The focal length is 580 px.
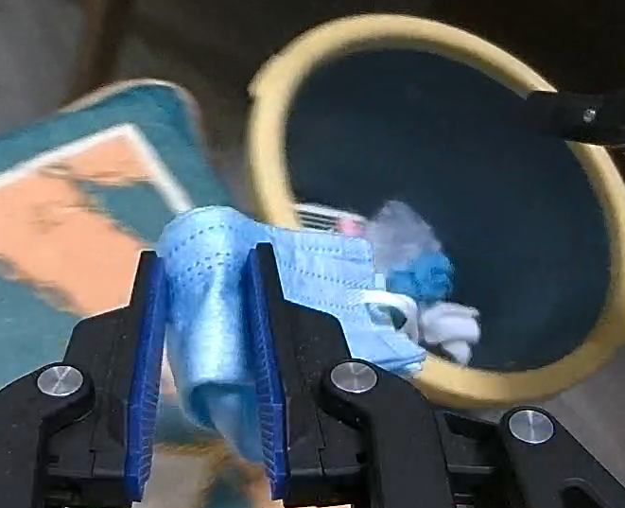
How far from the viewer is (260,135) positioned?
0.932 ft

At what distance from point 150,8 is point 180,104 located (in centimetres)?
43.6

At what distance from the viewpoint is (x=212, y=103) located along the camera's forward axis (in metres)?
0.637

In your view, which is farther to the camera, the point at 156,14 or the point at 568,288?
the point at 156,14

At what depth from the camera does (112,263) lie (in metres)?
0.260

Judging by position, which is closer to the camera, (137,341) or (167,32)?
(137,341)

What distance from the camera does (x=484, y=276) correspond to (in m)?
0.475

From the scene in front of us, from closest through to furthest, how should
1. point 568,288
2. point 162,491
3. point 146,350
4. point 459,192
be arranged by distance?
1. point 146,350
2. point 162,491
3. point 568,288
4. point 459,192

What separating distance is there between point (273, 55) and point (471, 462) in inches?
27.27

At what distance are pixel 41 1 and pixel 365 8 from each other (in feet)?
1.555

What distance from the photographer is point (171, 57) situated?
25.68 inches

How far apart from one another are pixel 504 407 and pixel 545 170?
0.710ft

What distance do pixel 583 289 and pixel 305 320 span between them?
0.316 metres

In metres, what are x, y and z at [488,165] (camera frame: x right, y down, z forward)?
(0.141, -0.065, 0.446)

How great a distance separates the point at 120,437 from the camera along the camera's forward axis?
75 mm

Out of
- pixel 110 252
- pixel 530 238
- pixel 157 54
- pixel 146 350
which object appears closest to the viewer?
pixel 146 350

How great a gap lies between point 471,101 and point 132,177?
260 mm

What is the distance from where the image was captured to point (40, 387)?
0.076 meters

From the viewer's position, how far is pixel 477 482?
7.8 centimetres

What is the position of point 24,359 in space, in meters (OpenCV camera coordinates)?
(-0.121, 0.050, 0.228)

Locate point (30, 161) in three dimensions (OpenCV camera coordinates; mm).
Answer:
(-141, -43, 266)

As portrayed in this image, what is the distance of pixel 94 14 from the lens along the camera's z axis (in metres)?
0.399

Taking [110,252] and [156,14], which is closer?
[110,252]
